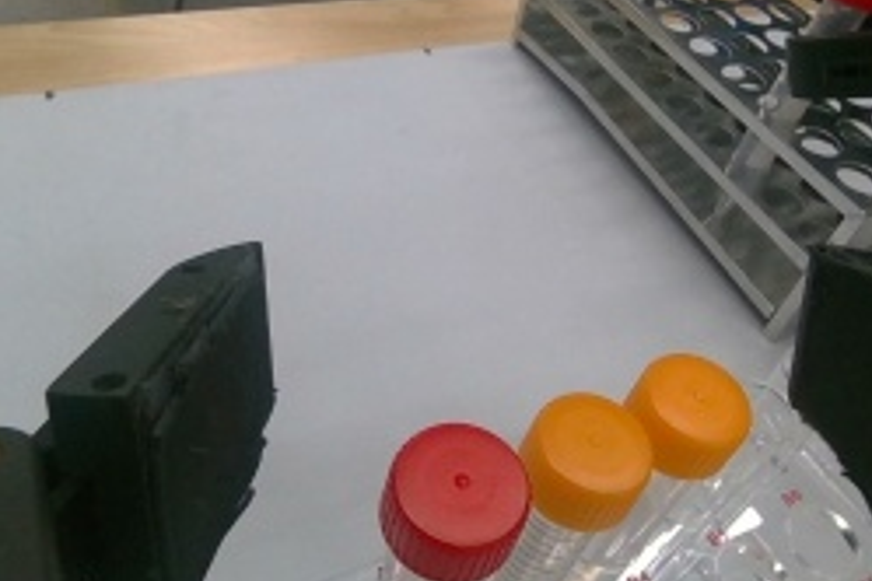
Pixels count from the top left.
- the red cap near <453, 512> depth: 105mm
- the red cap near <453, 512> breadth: 20mm
